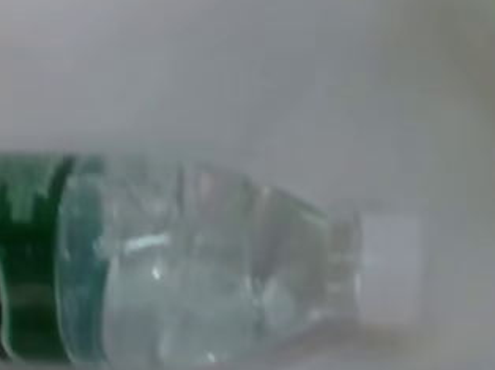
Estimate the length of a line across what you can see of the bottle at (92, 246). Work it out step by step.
Actual span ≈ 5.8 cm
Edges: (88, 368), (96, 157)
Apparent span = √((96 - 88)² + (368 - 157)²) = 211 px
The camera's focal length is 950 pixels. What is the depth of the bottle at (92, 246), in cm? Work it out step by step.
Distance from the camera = focal length × actual span / apparent span = 950 × 5.8 / 211 = 26.1 cm
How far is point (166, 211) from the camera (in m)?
0.26
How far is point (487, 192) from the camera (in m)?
0.31
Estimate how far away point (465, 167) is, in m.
0.31
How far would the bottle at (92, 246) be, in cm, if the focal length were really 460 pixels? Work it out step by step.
Distance from the camera = focal length × actual span / apparent span = 460 × 5.8 / 211 = 12.6 cm
